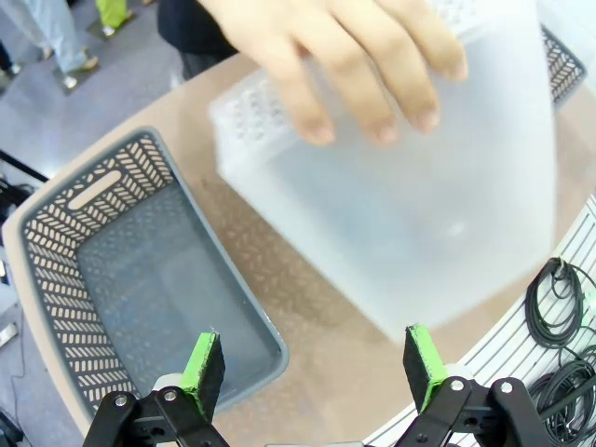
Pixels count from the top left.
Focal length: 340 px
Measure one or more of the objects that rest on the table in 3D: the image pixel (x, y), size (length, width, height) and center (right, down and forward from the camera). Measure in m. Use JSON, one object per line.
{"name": "gray plastic basket", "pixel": [128, 273], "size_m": [0.322, 0.219, 0.114], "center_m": [-0.186, 0.078, 0.362]}

